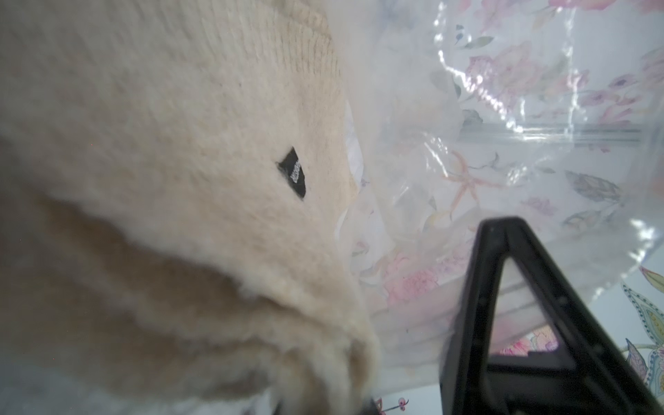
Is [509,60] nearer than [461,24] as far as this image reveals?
No

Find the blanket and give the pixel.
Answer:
[161, 180]

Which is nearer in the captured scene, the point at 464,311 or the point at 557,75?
the point at 464,311

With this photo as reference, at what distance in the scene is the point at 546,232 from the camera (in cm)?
53.5

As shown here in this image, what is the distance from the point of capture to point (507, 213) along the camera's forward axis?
1.876ft

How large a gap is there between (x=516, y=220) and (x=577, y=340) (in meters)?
0.040

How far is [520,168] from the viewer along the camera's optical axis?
0.607 metres

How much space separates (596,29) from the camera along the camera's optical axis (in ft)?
1.404

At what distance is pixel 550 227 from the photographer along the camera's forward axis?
0.536 m

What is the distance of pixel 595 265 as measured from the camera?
0.488 meters

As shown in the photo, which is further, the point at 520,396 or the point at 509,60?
the point at 509,60

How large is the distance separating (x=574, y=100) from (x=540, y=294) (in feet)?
2.360

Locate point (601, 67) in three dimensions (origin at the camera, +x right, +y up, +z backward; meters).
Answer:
(0.557, 0.258, -0.475)

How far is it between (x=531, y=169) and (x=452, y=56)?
34.0 centimetres

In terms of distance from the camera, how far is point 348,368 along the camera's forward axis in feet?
0.224

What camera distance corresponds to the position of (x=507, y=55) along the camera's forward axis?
49.9 centimetres

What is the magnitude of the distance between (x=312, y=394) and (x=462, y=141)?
76.4cm

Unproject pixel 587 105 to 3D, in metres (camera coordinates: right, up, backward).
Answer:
(0.604, 0.211, -0.543)
